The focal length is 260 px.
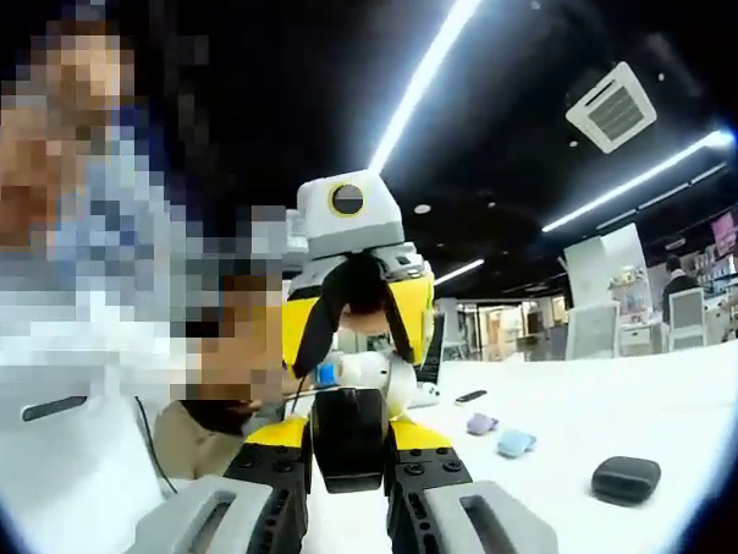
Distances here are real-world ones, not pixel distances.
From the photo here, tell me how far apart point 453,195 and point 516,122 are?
1379 millimetres

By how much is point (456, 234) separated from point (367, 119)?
8.693 feet

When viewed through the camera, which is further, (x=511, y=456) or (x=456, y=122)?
(x=456, y=122)

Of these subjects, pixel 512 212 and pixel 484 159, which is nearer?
pixel 484 159

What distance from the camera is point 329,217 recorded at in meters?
0.189

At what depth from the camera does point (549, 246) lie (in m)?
4.309

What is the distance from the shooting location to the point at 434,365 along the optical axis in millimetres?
726

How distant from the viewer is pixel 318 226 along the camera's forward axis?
189 mm

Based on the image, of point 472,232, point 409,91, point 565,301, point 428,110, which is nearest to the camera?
point 409,91

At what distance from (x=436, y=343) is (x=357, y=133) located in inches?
83.59

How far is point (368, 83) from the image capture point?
161.8 cm

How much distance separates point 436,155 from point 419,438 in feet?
9.161

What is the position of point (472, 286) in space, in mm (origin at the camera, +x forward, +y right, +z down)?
(5785, 2451, 197)

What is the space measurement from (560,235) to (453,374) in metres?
4.473

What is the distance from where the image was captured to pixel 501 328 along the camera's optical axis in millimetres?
5181

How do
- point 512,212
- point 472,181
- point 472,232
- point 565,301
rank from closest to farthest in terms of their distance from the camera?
point 472,181 → point 512,212 → point 472,232 → point 565,301

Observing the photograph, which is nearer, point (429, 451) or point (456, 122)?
point (429, 451)

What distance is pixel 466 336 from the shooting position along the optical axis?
5233mm

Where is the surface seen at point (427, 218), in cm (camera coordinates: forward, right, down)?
(366.2, 85.3, -86.7)

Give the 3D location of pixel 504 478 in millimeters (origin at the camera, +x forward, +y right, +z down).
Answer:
(208, 171, 237)

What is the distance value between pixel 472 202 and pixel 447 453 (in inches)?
141.91

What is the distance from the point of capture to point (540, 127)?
177.2 centimetres

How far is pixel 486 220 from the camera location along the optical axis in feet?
11.951
